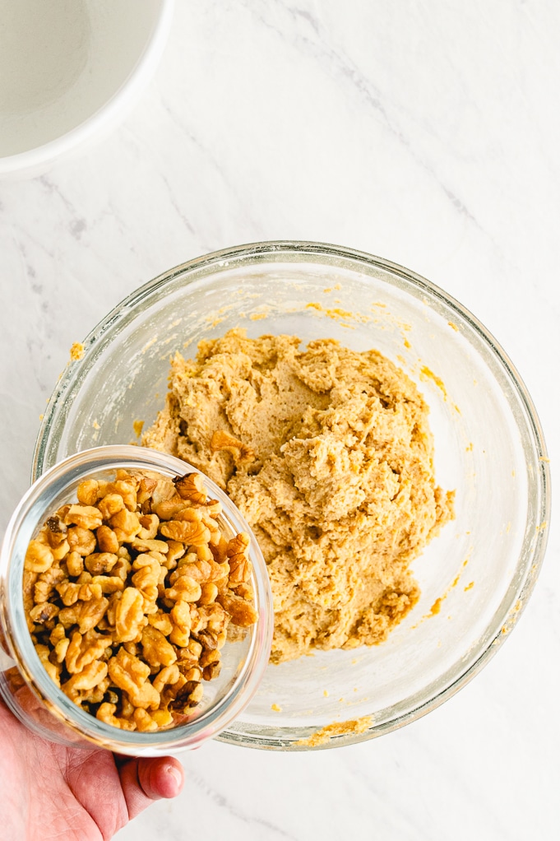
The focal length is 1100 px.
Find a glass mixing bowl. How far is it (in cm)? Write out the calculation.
Pixel: (462, 435)
Endpoints: (201, 259), (488, 658)
Span in pixels = √((488 - 201)² + (658 - 259)²) = 491 px
Physical span ≈ 24.3 cm
Distance from the camera = focal length × physical span / span in pixels = 1100 × 24.3 / 491 = 54.4 cm
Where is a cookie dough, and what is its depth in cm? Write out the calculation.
Pixel: (313, 476)
Endpoints: (233, 332), (397, 622)
Span in pixels = √((397 - 233)² + (622 - 332)²) = 333 px
Physical span ≈ 15.9 cm
Distance from the camera = focal length × physical span / span in pixels = 1100 × 15.9 / 333 = 52.5 cm
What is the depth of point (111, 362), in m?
0.538
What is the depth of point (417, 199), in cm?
57.8
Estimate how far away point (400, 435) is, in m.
0.520
